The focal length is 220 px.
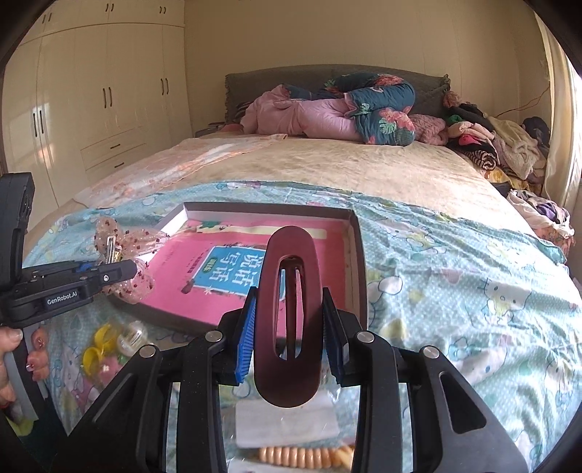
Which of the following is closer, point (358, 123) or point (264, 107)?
point (358, 123)

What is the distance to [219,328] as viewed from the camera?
8.4 centimetres

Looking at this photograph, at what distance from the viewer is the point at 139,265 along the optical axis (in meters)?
0.177

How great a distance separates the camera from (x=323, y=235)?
13.15 inches

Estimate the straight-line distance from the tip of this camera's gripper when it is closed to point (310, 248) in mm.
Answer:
33

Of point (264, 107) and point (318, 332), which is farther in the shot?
point (264, 107)

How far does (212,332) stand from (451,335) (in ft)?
0.691

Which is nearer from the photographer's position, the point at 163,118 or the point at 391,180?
the point at 391,180

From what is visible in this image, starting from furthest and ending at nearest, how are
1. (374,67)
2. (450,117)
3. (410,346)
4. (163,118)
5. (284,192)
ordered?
(163,118), (374,67), (450,117), (284,192), (410,346)

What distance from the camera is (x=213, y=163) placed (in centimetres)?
73.7

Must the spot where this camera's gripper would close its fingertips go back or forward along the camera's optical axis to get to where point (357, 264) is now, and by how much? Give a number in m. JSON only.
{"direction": "forward", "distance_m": 0.121}

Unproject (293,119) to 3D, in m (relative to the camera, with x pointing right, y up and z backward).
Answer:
(0.023, 0.681, -1.146)

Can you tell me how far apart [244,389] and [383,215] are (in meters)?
0.346

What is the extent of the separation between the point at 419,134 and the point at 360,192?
1180 millimetres

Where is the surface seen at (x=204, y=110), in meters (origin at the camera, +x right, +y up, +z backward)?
(-1.049, 1.601, -2.318)

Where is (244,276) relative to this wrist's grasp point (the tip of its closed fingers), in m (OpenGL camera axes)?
(-0.055, -0.009, -0.135)

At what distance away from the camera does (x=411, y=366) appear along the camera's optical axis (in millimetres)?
64

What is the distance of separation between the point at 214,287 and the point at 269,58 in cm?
244.8

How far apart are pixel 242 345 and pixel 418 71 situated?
2.376 meters

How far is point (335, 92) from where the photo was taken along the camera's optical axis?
1.338 meters

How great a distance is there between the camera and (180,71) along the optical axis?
200.4 cm

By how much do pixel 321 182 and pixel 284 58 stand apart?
6.788 feet

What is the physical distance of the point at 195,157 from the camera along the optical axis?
37.02 inches

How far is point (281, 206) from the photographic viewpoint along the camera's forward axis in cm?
35.2

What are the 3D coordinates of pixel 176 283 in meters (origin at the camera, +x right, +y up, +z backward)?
(-0.144, -0.058, -0.255)

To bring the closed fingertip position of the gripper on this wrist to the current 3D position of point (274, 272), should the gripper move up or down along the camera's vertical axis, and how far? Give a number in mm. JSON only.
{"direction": "up", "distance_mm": 18}

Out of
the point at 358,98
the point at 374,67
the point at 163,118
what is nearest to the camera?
the point at 358,98
